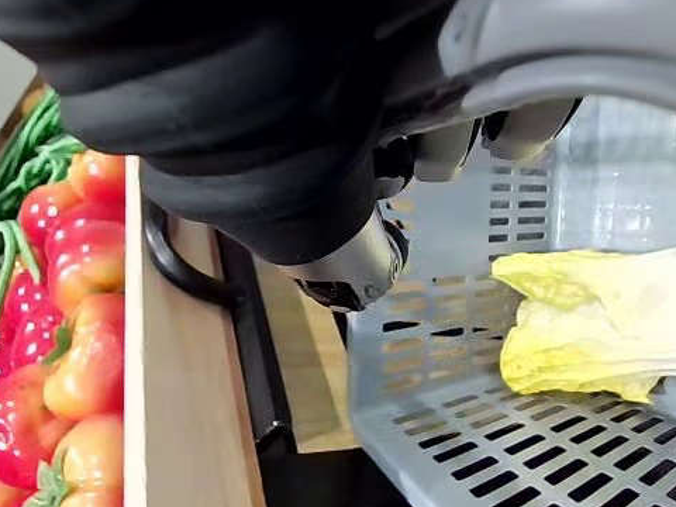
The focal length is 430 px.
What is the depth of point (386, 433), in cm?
25.5
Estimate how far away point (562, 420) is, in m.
0.263
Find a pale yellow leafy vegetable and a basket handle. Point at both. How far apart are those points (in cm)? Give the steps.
Pale yellow leafy vegetable: at (659, 321), depth ≈ 25.0 cm
Basket handle: at (630, 51), depth ≈ 5.3 cm
Offset in the image plane ≈ 16.1 cm
Depth offset = 25.0 − 5.3 = 19.7 cm
Distance = √(offset in the image plane² + depth offset²) = √(16.1² + 19.7²) = 25.4 cm
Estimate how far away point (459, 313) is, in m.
0.298
